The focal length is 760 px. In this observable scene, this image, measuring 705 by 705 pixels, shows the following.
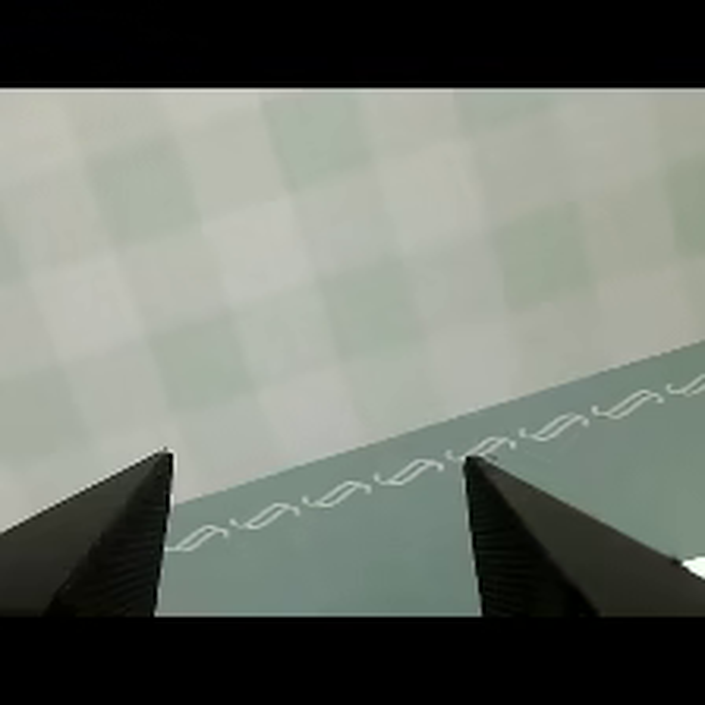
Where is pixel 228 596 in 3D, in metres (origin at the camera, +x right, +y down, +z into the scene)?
(-0.048, 0.110, 0.358)

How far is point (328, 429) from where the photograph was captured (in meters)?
0.34

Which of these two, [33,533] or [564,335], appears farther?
[564,335]

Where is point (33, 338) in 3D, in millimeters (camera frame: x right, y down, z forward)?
(-130, -12, 332)

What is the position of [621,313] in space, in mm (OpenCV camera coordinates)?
(131, -23, 338)

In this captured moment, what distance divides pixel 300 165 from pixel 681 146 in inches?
6.45

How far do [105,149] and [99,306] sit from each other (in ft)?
0.22

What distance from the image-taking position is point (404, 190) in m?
0.33

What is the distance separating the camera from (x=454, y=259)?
1.087 feet

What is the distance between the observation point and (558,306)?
337 mm

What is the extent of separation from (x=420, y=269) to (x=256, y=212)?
0.07 metres

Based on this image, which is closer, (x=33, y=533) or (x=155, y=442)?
(x=33, y=533)

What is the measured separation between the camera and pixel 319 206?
12.80 inches

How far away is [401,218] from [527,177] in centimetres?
5.7

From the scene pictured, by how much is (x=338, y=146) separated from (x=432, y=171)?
1.64 inches

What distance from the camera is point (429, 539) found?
0.35 meters

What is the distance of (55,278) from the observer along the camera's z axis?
328 millimetres

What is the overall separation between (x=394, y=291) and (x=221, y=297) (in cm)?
7.6

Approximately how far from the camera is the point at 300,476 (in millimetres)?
348

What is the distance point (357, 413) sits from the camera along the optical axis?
343mm
